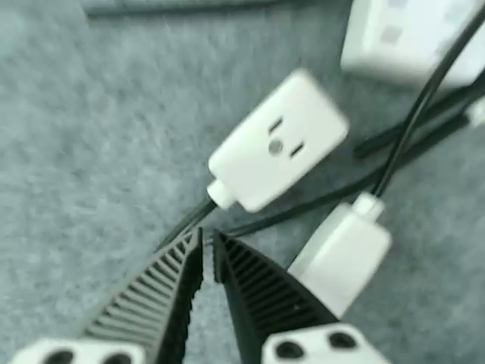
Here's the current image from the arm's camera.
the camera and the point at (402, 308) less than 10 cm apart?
no

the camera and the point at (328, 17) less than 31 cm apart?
yes

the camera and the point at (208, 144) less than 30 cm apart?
yes

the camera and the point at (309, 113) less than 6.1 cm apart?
no

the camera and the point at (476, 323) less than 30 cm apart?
yes

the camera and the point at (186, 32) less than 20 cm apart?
yes

